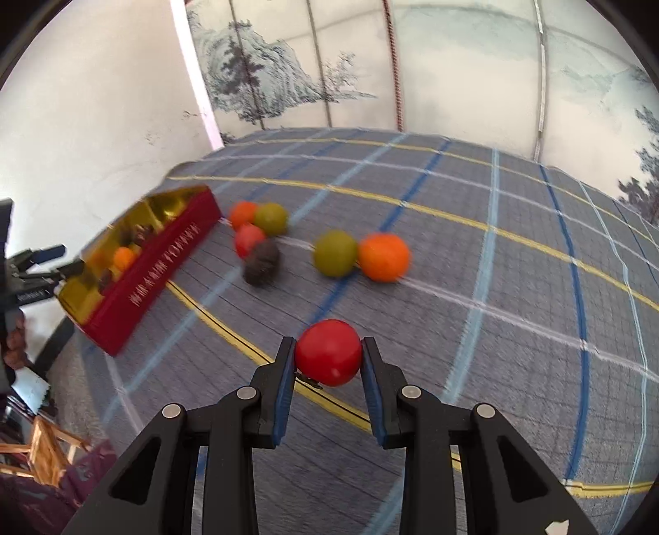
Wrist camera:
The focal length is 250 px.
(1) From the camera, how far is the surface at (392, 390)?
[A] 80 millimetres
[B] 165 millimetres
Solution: [A]
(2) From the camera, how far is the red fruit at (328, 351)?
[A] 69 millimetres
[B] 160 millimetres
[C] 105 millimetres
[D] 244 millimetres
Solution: [C]
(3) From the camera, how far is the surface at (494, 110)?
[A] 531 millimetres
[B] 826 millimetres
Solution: [A]
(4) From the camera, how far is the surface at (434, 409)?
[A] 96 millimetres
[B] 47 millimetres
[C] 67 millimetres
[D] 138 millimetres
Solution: [C]
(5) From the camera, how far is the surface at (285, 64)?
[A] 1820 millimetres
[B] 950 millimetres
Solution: [B]
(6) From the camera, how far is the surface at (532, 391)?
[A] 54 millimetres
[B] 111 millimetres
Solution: [B]
